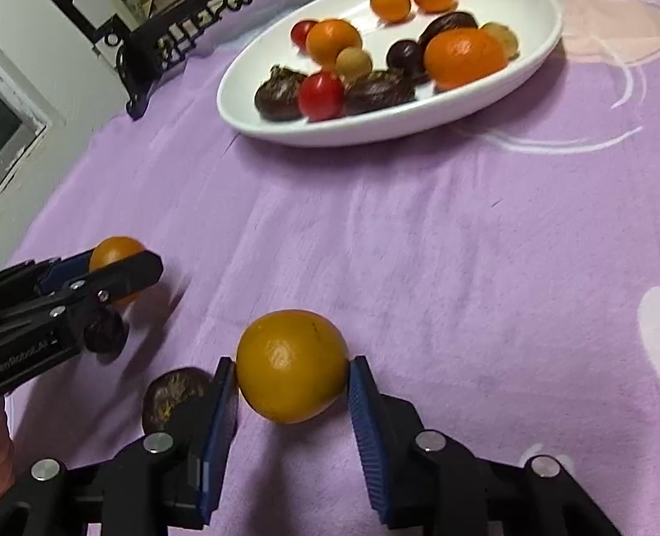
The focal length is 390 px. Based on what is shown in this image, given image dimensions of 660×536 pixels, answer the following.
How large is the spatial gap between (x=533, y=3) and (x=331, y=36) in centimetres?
15.2

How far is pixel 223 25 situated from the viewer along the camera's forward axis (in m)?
0.45

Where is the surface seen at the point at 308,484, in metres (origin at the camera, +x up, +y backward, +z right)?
(-0.079, -0.127, -0.007)

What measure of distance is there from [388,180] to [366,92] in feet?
0.17

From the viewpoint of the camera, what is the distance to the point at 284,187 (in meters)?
0.23

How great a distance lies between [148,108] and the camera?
467mm

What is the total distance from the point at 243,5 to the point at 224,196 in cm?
35.6

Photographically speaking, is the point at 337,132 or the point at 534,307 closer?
the point at 534,307

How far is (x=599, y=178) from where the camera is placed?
0.14 metres

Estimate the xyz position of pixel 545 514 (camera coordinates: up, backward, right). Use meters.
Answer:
(-0.045, -0.053, 0.041)

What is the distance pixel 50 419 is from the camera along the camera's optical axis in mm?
201

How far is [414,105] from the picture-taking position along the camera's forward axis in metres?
0.16

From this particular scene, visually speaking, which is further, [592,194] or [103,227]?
[103,227]

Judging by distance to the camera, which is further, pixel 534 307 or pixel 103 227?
pixel 103 227

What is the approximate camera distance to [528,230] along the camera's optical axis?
0.487ft

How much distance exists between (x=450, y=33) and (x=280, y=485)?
23.1 cm

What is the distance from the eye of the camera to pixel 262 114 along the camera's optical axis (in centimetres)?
25.3

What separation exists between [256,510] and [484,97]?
20.5cm

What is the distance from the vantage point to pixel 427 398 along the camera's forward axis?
0.426ft

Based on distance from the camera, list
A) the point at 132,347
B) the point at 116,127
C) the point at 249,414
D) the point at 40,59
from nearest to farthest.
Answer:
1. the point at 249,414
2. the point at 132,347
3. the point at 116,127
4. the point at 40,59

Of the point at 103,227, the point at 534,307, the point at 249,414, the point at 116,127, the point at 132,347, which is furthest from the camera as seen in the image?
the point at 116,127

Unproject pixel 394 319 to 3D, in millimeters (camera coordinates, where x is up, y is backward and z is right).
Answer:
(-20, -152, 25)
